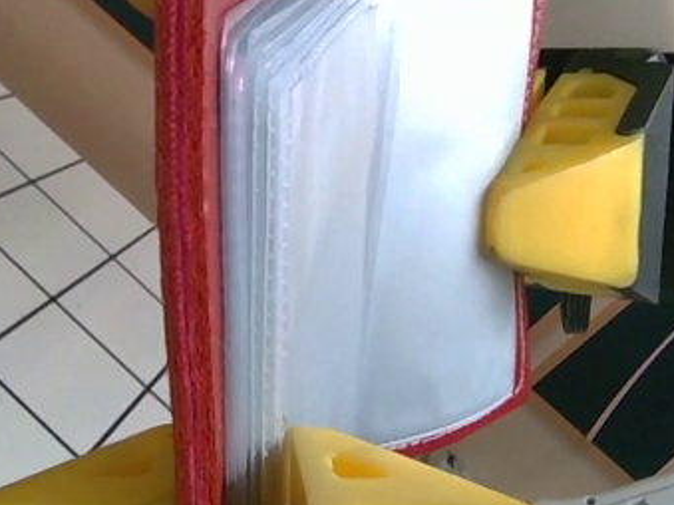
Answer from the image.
the plastic sleeves seen at (384, 213) camera range: 142 mm
depth at pixel (561, 54): 226 mm
distance camera to pixel (122, 68): 796 mm
pixel (482, 88) distance to camera: 159 mm
pixel (583, 414) z distance from camera: 811 mm
shallower of pixel (114, 400) and pixel (450, 342): pixel (450, 342)
